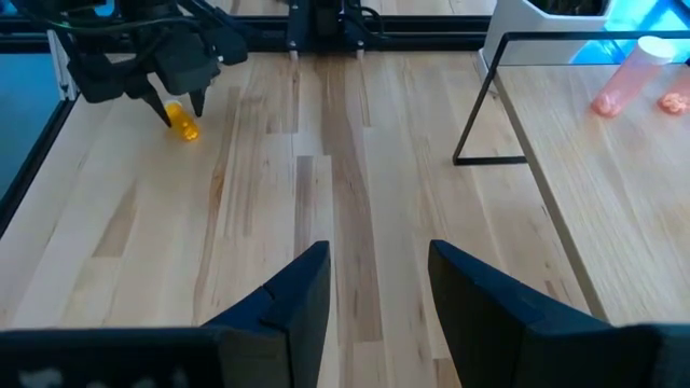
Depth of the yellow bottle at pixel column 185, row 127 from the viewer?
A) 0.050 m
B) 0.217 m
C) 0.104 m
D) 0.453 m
D
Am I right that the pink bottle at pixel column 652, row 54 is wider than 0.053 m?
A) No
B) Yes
A
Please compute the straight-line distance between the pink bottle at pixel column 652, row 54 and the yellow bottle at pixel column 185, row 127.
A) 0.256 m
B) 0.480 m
B
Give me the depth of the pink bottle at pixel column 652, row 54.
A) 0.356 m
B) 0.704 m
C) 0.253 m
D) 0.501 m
C
